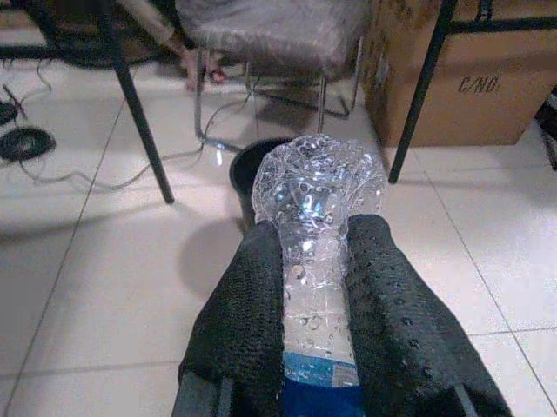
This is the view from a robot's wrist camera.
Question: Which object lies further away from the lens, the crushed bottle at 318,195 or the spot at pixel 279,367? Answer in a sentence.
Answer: The crushed bottle at 318,195 lies farther out.

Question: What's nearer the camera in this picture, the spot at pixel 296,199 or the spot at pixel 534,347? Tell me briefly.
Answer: Looks like the spot at pixel 296,199.

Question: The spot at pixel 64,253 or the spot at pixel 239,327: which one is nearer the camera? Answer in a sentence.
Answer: The spot at pixel 239,327 is the nearer one.

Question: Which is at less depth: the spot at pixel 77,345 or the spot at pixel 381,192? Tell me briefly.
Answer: The spot at pixel 381,192, by the look of it.

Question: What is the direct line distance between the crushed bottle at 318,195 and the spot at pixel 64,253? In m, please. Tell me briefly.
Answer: 1.04 m

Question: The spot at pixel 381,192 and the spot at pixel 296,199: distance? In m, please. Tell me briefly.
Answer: About 0.03 m.

